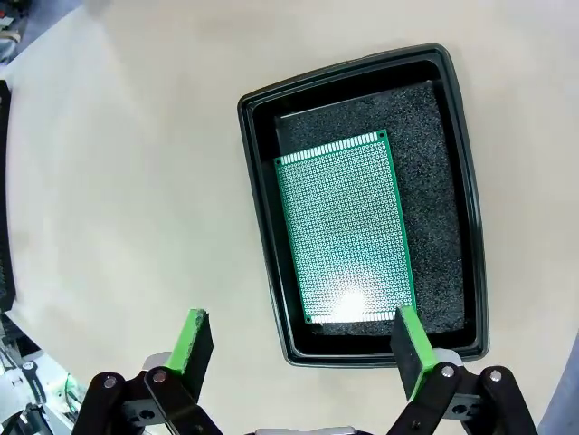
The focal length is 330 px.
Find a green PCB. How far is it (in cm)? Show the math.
Pixel: (338, 189)
Edges: (329, 143), (364, 320)
Size in pixels = √((364 − 329)² + (320 − 143)²) = 180 px
Physical size ≈ 12.1 cm
Depth = focal length × physical size / size in pixels = 330 × 12.1 / 180 = 22.2 cm
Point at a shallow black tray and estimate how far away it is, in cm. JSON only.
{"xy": [422, 63], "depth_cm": 16.5}
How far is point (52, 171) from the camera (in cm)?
37.4
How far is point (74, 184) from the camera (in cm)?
34.8
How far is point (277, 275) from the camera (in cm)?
21.8
